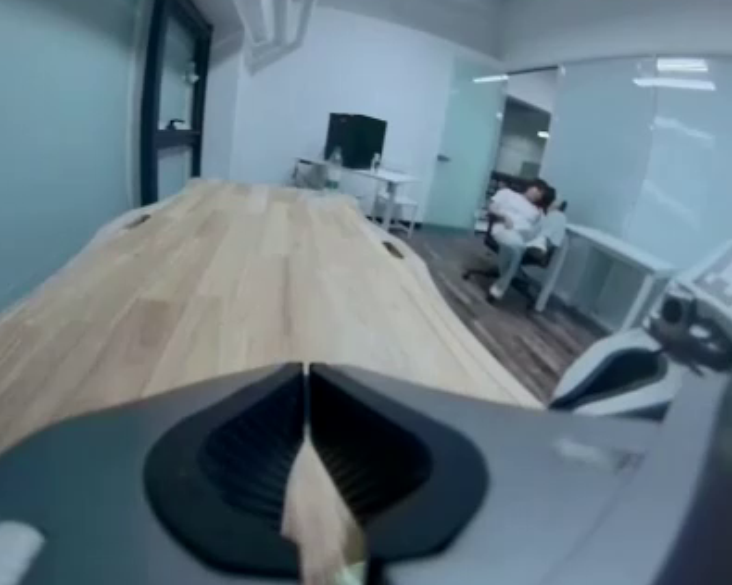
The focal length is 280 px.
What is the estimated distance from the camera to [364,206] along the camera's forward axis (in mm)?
3463

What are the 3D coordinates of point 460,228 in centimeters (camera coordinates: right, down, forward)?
(148.7, -94.2, 428.8)

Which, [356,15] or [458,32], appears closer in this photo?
[356,15]

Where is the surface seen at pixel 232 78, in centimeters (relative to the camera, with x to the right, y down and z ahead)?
(-98.8, -165.8, 158.1)

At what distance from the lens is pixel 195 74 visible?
4.601 ft

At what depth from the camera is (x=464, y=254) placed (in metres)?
3.44

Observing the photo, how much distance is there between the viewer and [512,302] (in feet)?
8.30

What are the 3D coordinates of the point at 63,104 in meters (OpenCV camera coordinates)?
(-0.938, -0.554, 0.415)

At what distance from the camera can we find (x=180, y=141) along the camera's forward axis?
142.8 cm

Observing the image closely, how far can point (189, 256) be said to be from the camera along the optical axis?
469mm

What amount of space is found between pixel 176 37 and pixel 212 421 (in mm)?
2115

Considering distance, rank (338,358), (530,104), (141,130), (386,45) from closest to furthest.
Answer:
1. (338,358)
2. (141,130)
3. (386,45)
4. (530,104)

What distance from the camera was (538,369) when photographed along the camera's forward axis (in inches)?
68.38

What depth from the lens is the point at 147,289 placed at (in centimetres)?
35.0

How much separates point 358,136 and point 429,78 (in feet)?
5.79

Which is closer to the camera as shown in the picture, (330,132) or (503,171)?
(330,132)

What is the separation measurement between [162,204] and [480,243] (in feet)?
13.47

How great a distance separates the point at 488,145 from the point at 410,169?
1.35m

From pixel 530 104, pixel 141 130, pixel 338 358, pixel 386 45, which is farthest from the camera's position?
pixel 530 104

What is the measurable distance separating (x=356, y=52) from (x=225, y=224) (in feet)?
10.64

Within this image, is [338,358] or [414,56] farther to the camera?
[414,56]

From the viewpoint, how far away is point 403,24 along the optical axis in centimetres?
251.7

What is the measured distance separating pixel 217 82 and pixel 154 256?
205.3cm
